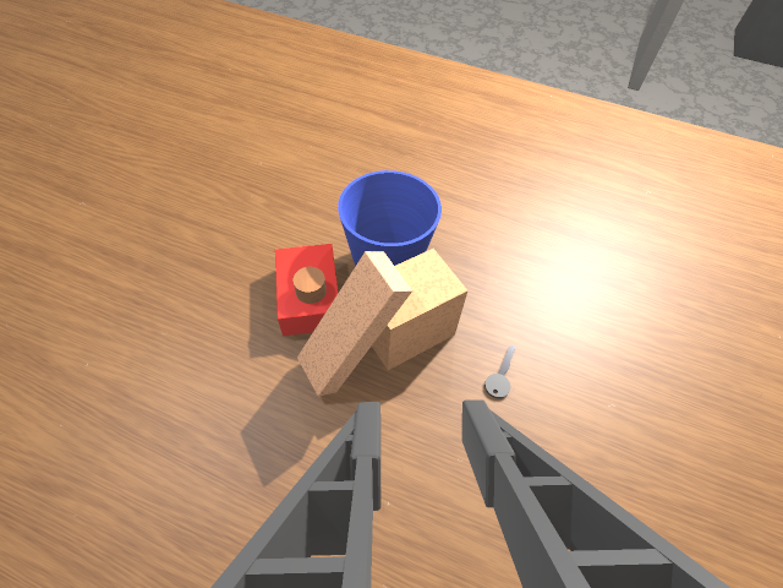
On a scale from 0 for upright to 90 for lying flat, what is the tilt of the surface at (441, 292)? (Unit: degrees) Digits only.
90
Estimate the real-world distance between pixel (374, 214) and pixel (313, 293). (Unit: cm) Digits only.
11
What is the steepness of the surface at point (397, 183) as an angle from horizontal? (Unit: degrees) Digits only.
80
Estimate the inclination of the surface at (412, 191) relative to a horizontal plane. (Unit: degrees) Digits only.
80
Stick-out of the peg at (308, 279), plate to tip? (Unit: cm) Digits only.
2
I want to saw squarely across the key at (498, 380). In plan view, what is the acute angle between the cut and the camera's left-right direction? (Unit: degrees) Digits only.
33
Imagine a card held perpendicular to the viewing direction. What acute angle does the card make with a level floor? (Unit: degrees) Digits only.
34
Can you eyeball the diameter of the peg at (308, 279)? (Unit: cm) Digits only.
3
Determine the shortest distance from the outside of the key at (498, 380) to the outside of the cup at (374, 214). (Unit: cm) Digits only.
11
